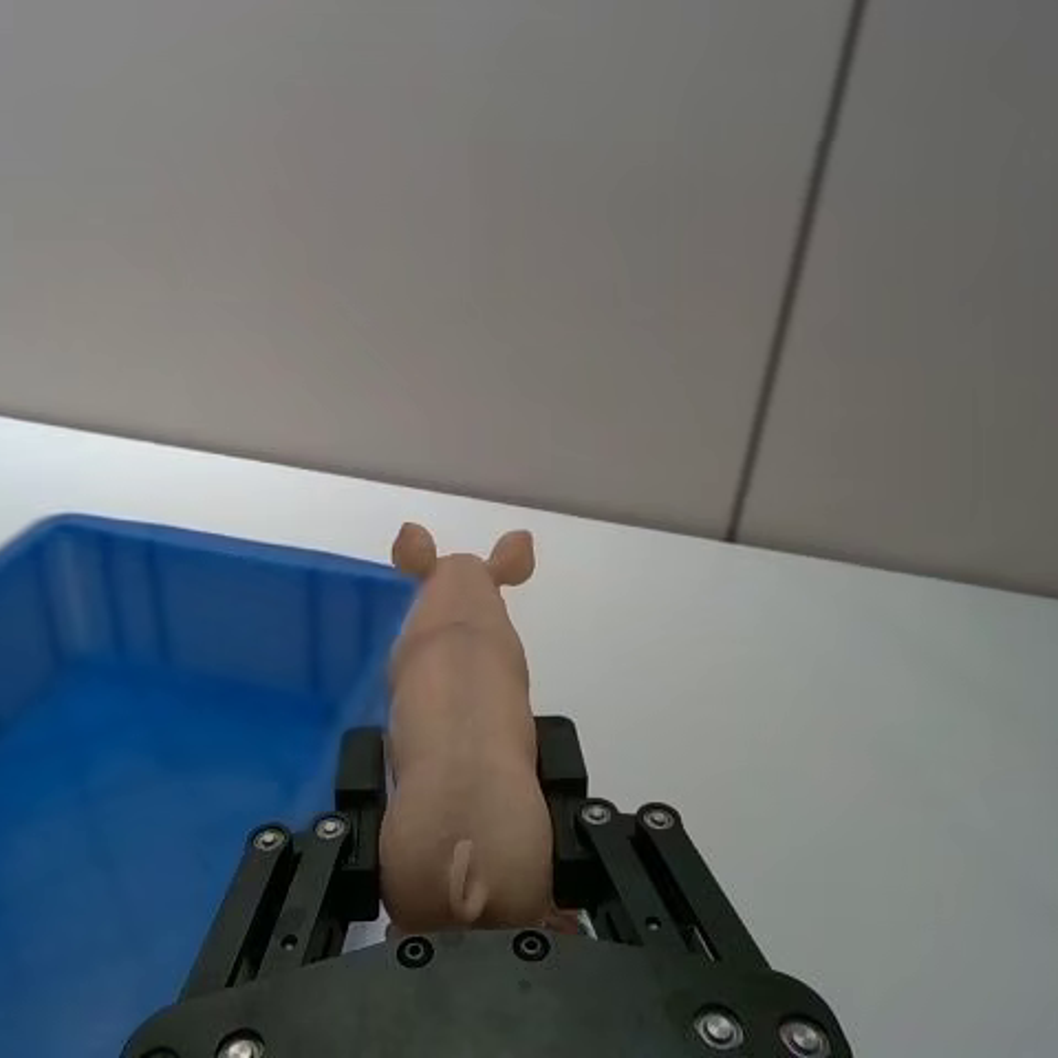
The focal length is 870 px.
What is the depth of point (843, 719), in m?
0.410
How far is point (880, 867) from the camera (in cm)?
33.5
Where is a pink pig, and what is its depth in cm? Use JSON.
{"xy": [468, 843], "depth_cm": 13.3}
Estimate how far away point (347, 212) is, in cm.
52.4
